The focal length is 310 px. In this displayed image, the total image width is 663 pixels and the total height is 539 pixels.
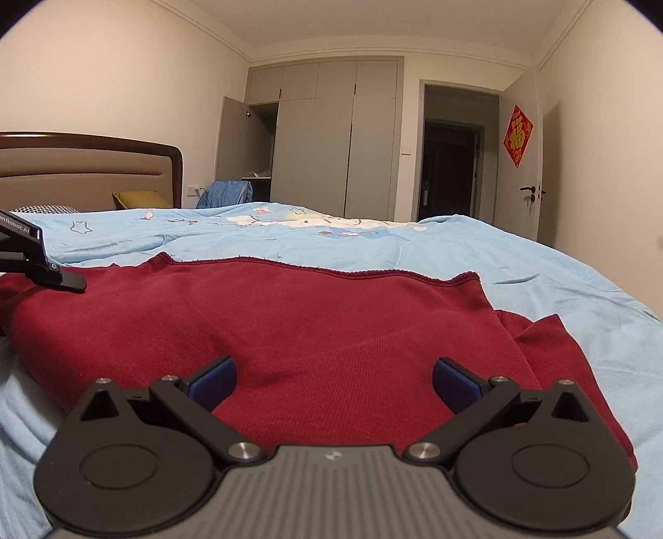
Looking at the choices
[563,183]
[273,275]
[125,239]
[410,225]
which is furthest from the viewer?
[563,183]

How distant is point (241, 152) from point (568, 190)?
3271mm

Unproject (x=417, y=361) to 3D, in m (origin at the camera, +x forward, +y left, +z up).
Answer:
(0.167, -0.047, -0.046)

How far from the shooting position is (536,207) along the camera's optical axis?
1831mm

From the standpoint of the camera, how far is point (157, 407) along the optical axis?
0.073 meters

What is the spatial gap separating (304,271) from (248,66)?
369.4 cm

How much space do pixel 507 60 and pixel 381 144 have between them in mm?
1743

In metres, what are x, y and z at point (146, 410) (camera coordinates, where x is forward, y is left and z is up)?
(0.072, 0.055, -0.038)

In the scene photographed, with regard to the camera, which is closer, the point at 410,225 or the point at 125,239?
the point at 125,239

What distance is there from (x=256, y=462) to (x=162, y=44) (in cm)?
296.0

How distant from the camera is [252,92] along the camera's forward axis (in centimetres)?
296.6

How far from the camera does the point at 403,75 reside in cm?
254.9

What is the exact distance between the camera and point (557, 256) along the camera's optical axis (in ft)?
1.807

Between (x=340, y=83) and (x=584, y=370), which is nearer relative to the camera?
(x=584, y=370)

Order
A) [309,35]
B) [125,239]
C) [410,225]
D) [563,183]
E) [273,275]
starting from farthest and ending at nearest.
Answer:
1. [309,35]
2. [563,183]
3. [410,225]
4. [125,239]
5. [273,275]

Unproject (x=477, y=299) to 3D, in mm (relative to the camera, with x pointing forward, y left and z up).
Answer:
(271, -135, -18)

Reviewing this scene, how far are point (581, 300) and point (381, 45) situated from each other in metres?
3.329

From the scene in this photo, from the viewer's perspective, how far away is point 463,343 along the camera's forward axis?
18.6 centimetres

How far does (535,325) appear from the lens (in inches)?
8.06

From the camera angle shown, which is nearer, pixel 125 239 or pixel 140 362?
pixel 140 362

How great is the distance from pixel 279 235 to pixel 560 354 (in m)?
0.695

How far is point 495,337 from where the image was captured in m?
0.194

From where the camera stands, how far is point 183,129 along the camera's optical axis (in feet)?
7.533
